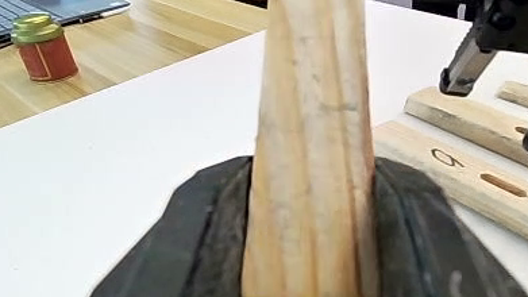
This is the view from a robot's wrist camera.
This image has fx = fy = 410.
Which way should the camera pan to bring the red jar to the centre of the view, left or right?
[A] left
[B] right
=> A
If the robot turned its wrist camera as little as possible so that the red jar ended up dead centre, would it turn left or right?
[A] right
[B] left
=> B
